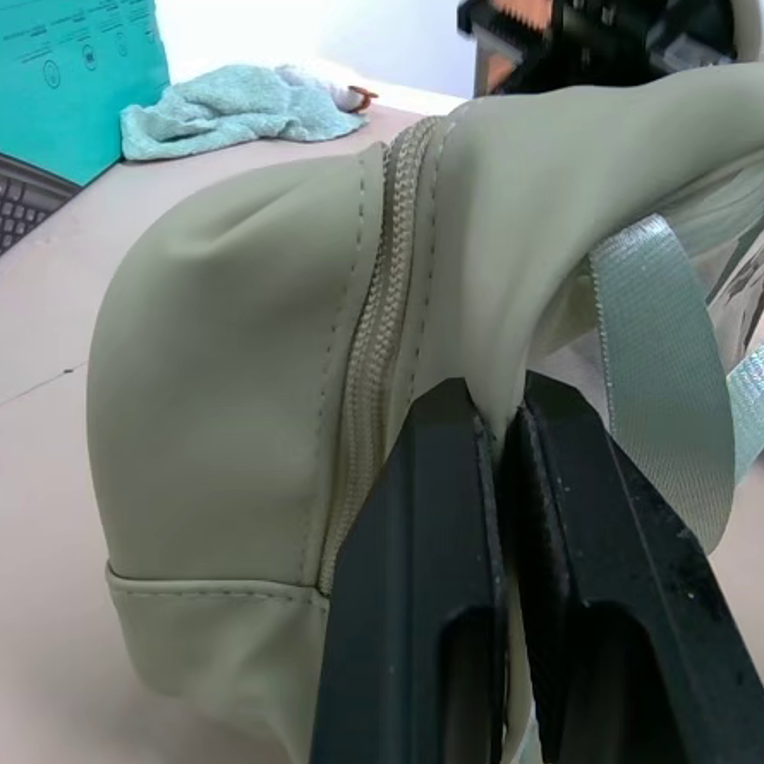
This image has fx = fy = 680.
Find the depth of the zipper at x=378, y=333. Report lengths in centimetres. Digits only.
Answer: 10.6
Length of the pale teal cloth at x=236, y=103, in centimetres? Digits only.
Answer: 18.9
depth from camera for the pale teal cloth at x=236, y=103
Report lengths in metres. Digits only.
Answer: 0.583
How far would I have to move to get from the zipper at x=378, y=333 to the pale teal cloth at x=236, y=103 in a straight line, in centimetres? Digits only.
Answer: 55.1
